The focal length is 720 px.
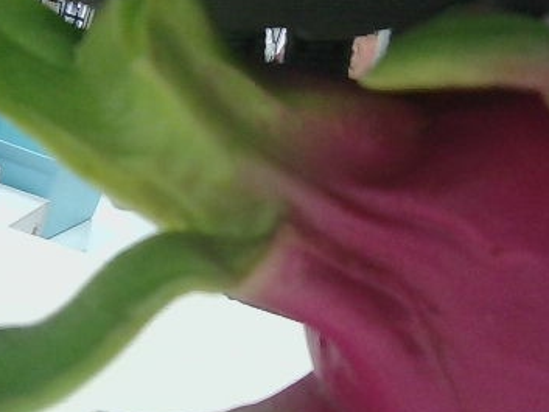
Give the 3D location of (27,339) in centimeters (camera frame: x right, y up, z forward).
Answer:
(-3.4, -1.9, 9.8)

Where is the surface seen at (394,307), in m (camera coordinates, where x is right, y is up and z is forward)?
(0.017, -0.014, 0.101)

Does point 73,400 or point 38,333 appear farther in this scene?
point 73,400

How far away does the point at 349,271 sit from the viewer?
3.90 inches

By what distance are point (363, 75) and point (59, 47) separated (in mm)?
40

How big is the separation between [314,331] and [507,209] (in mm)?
33

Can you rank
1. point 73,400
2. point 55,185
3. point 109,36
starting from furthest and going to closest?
point 55,185, point 73,400, point 109,36

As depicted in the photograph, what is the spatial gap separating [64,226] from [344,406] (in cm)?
75.3

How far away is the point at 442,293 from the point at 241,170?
0.105 feet

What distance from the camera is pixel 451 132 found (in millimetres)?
97

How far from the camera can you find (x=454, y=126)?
3.83 inches

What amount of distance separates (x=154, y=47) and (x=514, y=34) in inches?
1.66

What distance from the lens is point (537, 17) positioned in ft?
0.277

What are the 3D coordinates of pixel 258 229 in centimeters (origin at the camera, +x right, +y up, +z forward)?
(-0.2, -0.3, 9.7)

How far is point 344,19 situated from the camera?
9.5cm

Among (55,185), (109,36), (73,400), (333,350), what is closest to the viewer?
(109,36)

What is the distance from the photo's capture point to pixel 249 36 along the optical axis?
0.099m

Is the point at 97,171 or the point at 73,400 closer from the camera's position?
the point at 97,171

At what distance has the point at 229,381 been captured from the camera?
417 millimetres

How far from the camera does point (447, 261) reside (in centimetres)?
9.7

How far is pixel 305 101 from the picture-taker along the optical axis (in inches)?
3.74

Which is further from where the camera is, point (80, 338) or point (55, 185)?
point (55, 185)
